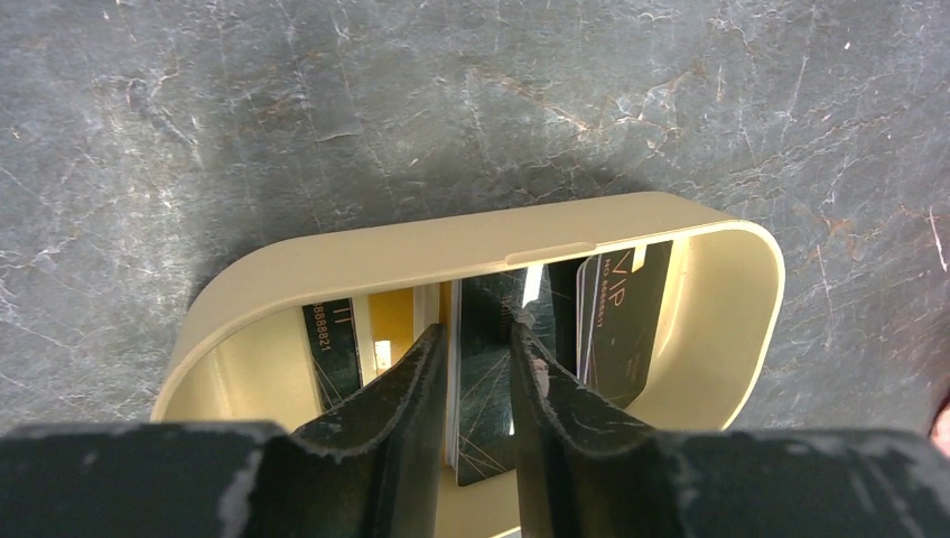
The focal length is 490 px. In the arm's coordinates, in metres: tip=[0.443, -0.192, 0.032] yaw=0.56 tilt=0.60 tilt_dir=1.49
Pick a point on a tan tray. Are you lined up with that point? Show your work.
Tan tray: pixel (239, 378)
Where the gripper would land if lowered straight down: (476, 331)
Gap right in the picture ~ -0.070 m
Gap up in the picture ~ -0.009 m
Picture right, in the arm's axes = (cos(yaw), sin(yaw)) = (cos(0.56), sin(0.56)) = (0.847, 0.531)
Picture up, in the arm's axes = (-sin(yaw), cos(yaw)) = (-0.531, 0.847)
Move = gap right * picture right + gap up * picture up = -0.070 * (0.847, 0.531) + (-0.009) * (-0.531, 0.847) = (-0.055, -0.045) m
Target = tip + move = (0.443, -0.192) + (-0.055, -0.045) = (0.388, -0.237) m
Distance to move = sqrt((-0.055)**2 + (-0.045)**2) = 0.071 m
Lined up (within 0.02 m)? 0.071 >= 0.02, so no
